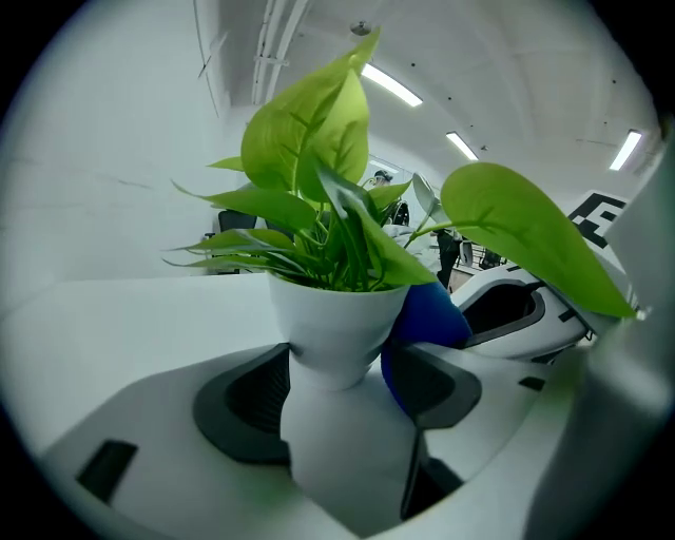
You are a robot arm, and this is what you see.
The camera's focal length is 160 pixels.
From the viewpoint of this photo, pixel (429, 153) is 3.32 m away.
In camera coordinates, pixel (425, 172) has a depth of 3.46 m.
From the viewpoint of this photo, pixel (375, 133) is 2.56 m away.
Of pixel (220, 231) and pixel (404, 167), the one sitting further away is pixel (404, 167).
